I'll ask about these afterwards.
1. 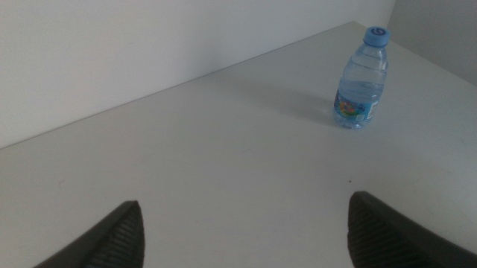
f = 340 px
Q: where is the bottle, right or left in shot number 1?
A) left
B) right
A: B
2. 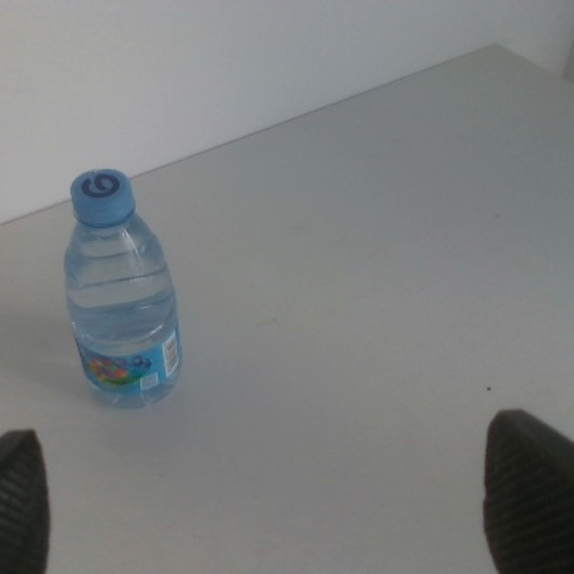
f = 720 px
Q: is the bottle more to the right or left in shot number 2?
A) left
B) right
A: A
